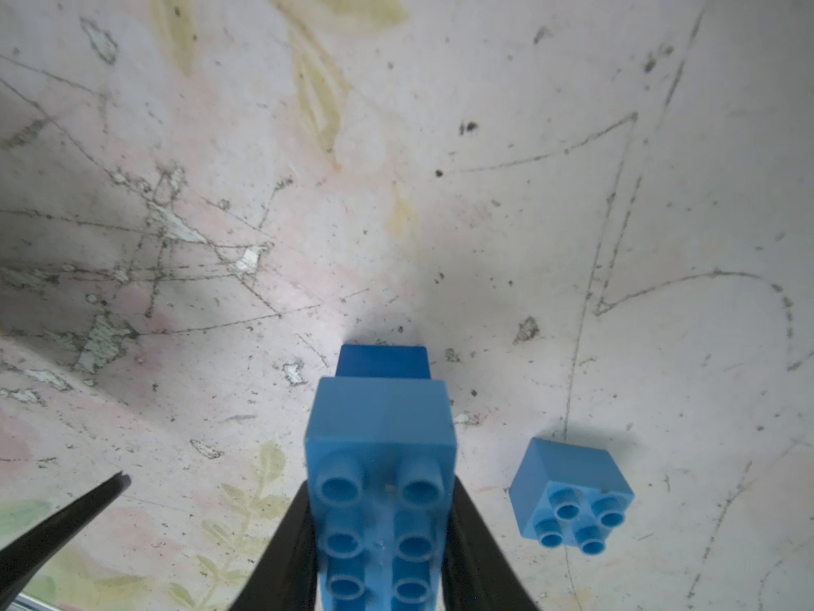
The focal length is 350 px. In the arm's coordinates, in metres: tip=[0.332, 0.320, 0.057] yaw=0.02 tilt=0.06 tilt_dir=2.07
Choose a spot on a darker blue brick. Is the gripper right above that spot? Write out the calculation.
Darker blue brick: at (382, 362)
Spot straight below the gripper: (376, 499)
Error right in the image: about 0.001 m
Error up in the image: about 0.019 m
Image right, in the arm's axes = (cos(yaw), sin(yaw)) = (cos(0.02), sin(0.02)) = (1.000, 0.020)
Image up, in the arm's axes = (-sin(yaw), cos(yaw)) = (-0.020, 1.000)
Move = error right * image right + error up * image up = 0.001 * (1.000, 0.020) + 0.019 * (-0.020, 1.000) = (0.001, 0.019) m
Goal = tip + move = (0.332, 0.320) + (0.001, 0.019) = (0.333, 0.339) m
Distance to move = sqrt(0.001^2 + 0.019^2) = 0.019 m
Lined up (within 0.02 m)? 0.019 < 0.02, so yes
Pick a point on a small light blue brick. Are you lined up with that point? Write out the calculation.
Small light blue brick: at (570, 490)
Spot straight below the gripper: (376, 499)
Error right in the image: about 0.072 m
Error up in the image: about -0.025 m (measured parallel to the ground, though from here the point appears above the landing spot)
Image right, in the arm's axes = (cos(yaw), sin(yaw)) = (cos(0.02), sin(0.02)) = (1.000, 0.020)
Image up, in the arm's axes = (-sin(yaw), cos(yaw)) = (-0.020, 1.000)
Move = error right * image right + error up * image up = 0.072 * (1.000, 0.020) + (-0.025) * (-0.020, 1.000) = (0.072, -0.024) m
Goal = tip + move = (0.332, 0.320) + (0.072, -0.024) = (0.404, 0.296) m
Distance to move = sqrt(0.072^2 + (-0.024)^2) = 0.076 m
Lined up (within 0.02 m)? 0.076 >= 0.02, so no
